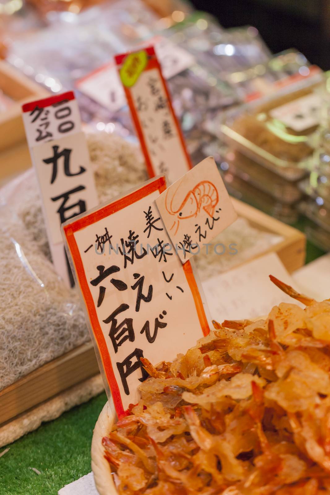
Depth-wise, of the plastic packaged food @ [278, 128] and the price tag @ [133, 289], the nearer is the price tag.
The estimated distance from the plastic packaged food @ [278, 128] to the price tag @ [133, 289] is 48.5 cm.
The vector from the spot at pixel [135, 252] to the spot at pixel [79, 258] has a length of 4.7 cm.
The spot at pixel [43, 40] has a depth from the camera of 126.4 cm.
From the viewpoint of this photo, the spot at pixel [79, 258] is 52.5 cm away.
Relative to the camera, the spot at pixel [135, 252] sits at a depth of 55.0 cm.
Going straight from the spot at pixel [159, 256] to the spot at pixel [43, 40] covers 81.7 cm.
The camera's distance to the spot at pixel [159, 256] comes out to 56.4 cm.
